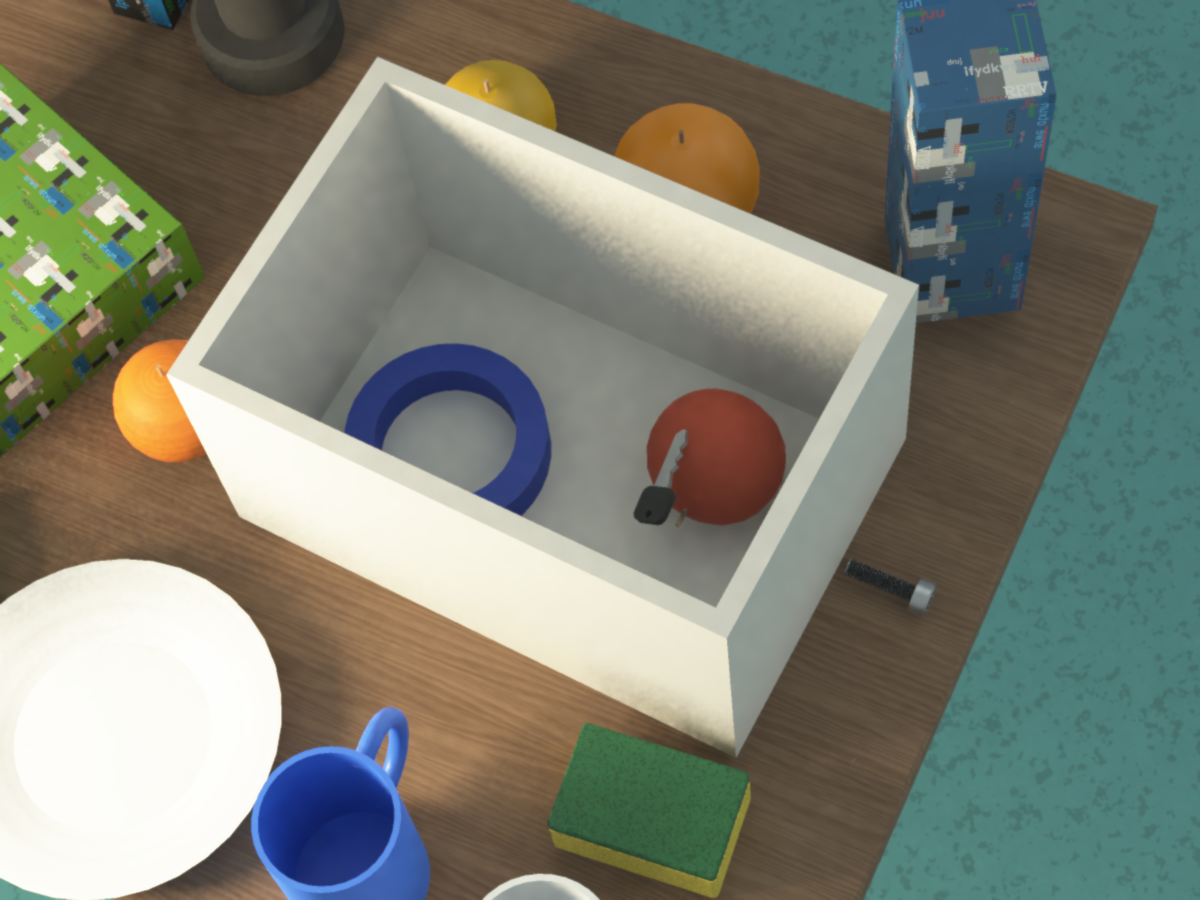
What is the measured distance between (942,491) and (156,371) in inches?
16.55

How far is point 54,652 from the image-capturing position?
1.309 meters

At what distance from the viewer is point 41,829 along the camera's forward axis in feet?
4.155

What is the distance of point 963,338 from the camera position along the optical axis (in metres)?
1.355

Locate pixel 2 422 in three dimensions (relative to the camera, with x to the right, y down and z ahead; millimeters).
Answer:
(-323, -15, 1345)

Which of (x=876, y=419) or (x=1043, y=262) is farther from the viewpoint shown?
(x=1043, y=262)

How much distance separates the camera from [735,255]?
122.2 centimetres

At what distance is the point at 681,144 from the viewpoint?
1332 millimetres

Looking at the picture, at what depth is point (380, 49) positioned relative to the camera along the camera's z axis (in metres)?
1.464

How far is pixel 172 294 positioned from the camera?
4.564ft

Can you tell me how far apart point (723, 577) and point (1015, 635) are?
99.3 centimetres

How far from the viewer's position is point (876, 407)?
3.975ft

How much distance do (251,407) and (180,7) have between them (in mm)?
397

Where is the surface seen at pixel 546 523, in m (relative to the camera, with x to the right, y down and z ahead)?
(-0.028, 0.039, 1.323)

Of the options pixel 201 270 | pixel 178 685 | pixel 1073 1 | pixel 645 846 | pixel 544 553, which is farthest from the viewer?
pixel 1073 1

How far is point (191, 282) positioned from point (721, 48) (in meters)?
1.229

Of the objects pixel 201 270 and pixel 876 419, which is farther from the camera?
pixel 201 270
